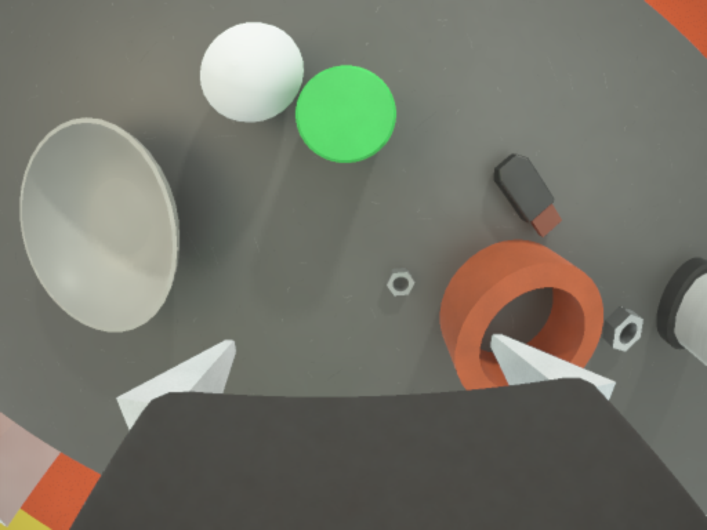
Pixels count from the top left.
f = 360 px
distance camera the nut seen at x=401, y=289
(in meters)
Looks like 0.240 meters.
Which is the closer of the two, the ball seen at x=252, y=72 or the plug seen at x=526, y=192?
The ball, by the look of it.
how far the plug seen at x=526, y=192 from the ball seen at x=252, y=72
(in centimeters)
Estimated: 17.3 centimeters.
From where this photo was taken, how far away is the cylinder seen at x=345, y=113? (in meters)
Roughly 0.161 meters.
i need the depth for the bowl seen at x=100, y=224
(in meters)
0.228 meters.
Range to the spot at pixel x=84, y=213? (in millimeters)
It's about 224 millimeters away.
